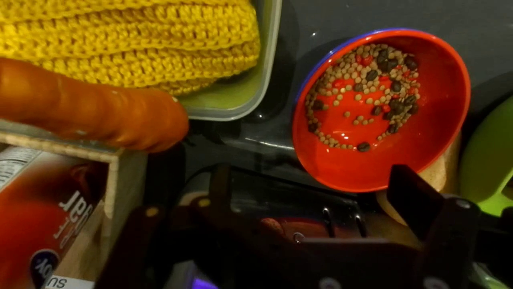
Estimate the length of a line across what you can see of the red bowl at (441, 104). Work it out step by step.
Actual size ≈ 13.8 cm
Edge pixels: (294, 148), (466, 69)
Size in pixels = √((466 − 294)² + (148 − 69)²) = 189 px
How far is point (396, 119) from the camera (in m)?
0.279
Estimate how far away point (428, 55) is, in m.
0.227
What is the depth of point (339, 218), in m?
0.280
